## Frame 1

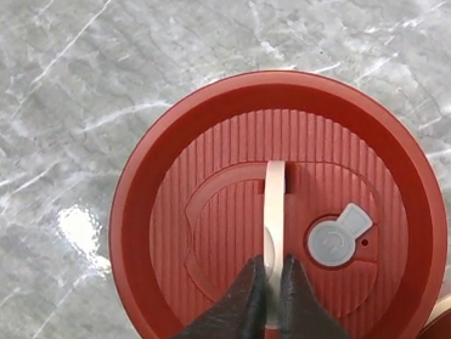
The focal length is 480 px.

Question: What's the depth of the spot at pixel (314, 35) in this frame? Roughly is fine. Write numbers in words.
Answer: two hundred thirty-six millimetres

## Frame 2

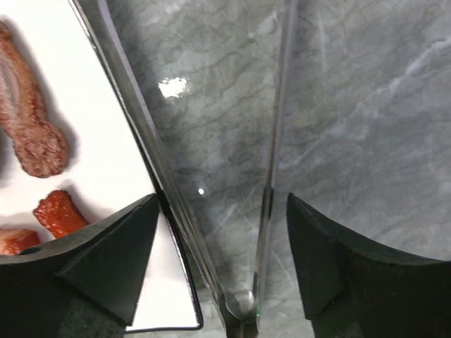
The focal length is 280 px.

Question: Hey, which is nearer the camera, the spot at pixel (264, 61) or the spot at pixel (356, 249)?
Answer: the spot at pixel (356, 249)

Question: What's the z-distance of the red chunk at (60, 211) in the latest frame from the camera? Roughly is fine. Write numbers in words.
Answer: one hundred fifty-three millimetres

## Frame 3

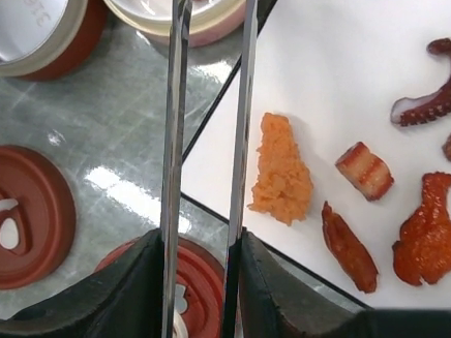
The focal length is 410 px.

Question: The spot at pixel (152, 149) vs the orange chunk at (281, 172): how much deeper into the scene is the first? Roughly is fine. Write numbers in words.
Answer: fifty-four millimetres

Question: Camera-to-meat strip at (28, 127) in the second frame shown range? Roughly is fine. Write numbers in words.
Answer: one hundred forty-three millimetres

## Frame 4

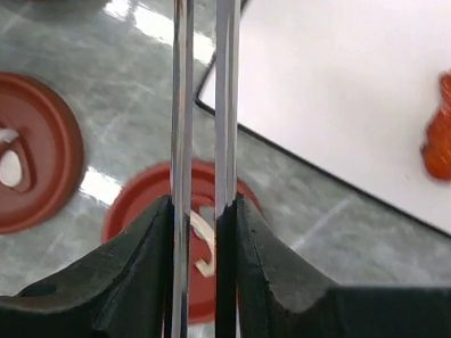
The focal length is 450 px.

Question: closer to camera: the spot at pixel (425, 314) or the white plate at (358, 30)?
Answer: the spot at pixel (425, 314)

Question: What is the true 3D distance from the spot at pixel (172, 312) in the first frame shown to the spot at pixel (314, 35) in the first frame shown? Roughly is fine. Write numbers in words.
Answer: one hundred forty-eight millimetres

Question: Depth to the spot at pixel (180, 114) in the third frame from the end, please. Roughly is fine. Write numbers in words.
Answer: one hundred fifty-five millimetres

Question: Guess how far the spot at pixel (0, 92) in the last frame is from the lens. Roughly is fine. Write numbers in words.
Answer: three hundred five millimetres

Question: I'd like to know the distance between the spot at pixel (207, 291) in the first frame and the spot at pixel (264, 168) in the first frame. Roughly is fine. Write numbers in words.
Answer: forty-eight millimetres

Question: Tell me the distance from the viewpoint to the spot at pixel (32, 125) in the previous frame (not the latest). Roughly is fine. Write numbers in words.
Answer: three hundred twenty-one millimetres

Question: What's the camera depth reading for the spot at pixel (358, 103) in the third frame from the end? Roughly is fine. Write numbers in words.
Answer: one hundred forty-six millimetres

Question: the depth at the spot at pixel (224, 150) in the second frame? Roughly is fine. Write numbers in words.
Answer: one hundred fifty-eight millimetres

